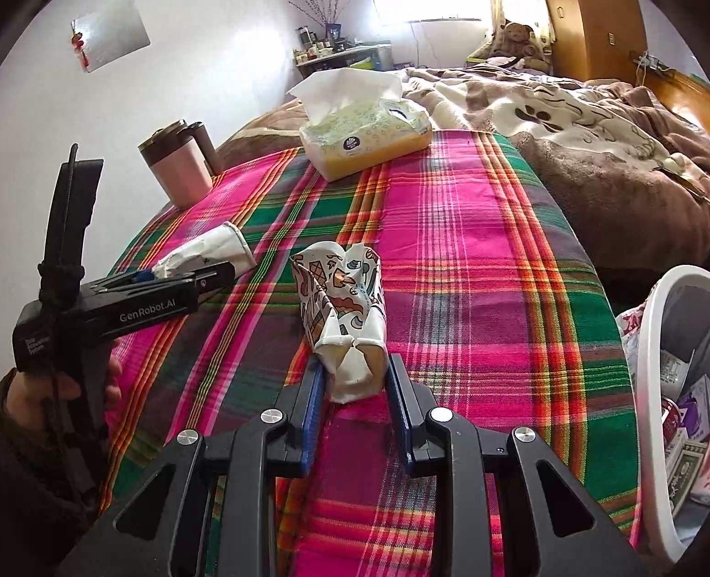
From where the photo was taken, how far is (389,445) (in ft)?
0.357

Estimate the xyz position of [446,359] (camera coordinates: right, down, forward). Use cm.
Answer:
(4.5, 3.5, 13.0)

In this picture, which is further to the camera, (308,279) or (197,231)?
(197,231)

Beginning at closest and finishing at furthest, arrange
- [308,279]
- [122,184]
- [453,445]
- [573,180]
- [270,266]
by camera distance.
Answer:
[453,445]
[308,279]
[270,266]
[573,180]
[122,184]

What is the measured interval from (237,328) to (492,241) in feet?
0.600

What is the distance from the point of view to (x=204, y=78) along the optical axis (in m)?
1.082

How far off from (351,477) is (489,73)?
1.498m

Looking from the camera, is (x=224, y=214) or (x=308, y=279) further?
(x=224, y=214)

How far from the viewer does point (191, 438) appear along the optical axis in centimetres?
6.2

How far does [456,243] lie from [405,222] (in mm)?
44

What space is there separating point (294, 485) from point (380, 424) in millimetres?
50

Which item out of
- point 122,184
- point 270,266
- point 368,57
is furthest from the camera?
point 368,57

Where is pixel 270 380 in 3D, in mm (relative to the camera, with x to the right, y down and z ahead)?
(-47, 51, 145)

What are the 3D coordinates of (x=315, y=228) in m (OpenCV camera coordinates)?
(-0.033, -0.050, 0.229)

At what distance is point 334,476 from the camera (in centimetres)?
10.4

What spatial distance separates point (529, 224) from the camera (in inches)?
6.84

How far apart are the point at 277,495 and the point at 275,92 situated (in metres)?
2.251

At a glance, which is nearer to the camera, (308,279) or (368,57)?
(308,279)

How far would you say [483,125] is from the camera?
44.6 cm

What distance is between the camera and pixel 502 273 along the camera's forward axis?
0.153 m

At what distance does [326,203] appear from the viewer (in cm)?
25.3

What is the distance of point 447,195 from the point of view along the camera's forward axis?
8.53 inches

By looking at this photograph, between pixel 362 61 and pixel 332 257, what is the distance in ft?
7.681
